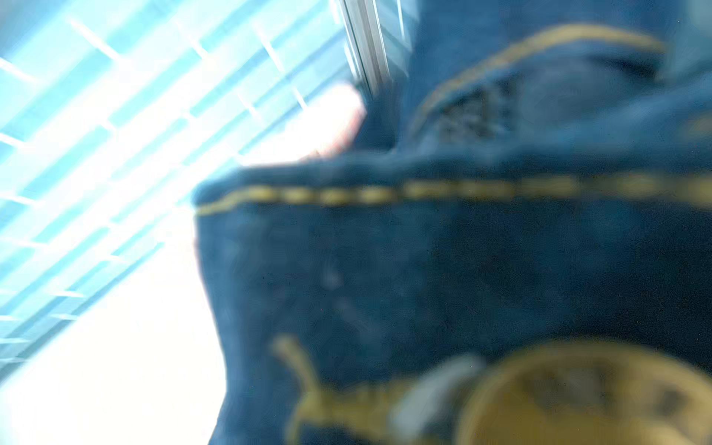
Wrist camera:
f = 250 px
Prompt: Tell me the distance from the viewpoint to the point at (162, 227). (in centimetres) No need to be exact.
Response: 41 cm

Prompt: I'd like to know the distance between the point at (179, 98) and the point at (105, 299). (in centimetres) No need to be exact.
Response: 35 cm

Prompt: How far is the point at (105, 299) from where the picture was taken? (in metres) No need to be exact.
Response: 0.41 m

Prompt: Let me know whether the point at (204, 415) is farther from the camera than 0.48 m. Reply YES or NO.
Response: NO

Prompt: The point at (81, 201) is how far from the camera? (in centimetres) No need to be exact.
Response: 32 cm

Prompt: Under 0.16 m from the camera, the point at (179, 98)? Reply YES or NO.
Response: NO

